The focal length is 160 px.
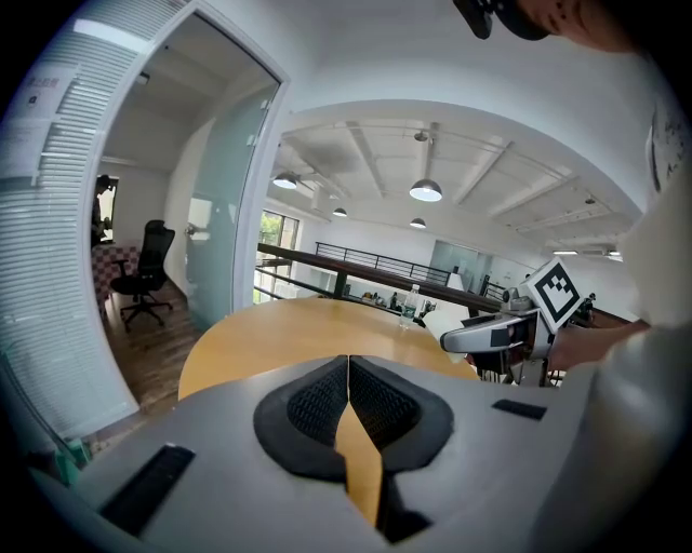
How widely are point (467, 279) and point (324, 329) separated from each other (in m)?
7.105

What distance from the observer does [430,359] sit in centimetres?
55.3

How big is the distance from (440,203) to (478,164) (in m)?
2.621

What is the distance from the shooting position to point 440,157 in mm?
3208

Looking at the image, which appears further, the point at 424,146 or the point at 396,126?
the point at 424,146

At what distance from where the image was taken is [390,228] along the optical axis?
242.33 inches

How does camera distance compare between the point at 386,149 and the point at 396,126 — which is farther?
the point at 386,149

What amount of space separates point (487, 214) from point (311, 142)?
666.2 cm

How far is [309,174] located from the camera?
3.845 m

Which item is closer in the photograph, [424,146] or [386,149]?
[424,146]

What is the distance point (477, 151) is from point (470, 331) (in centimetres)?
458.1

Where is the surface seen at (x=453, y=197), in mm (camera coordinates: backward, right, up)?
(-4940, 3814, 2804)

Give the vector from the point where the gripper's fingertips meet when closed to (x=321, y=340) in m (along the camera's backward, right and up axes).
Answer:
(-0.462, -0.102, -0.189)

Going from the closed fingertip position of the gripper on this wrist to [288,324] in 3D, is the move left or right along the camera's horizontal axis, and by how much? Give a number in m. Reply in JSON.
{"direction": "left", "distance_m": 0.250}

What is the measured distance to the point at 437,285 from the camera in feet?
2.821

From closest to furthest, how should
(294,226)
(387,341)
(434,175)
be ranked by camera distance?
(387,341)
(434,175)
(294,226)

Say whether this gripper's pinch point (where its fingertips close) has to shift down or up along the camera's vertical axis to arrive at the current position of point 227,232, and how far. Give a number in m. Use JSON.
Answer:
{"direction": "up", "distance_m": 0.361}

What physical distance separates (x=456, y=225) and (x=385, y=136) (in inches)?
173.67

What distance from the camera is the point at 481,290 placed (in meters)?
5.432

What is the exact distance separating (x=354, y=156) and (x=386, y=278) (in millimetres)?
4295

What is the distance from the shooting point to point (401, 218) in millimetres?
5998

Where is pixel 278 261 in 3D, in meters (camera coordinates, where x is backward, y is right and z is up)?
(-6.145, -2.714, 0.515)

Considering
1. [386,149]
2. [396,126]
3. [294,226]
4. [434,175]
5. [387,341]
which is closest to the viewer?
[387,341]

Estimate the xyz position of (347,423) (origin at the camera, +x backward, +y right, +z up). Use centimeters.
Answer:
(-28.0, 0.1, -32.2)

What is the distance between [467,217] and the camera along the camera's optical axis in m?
5.312

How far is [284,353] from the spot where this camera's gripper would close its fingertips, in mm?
445

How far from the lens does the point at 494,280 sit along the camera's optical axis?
5423 millimetres
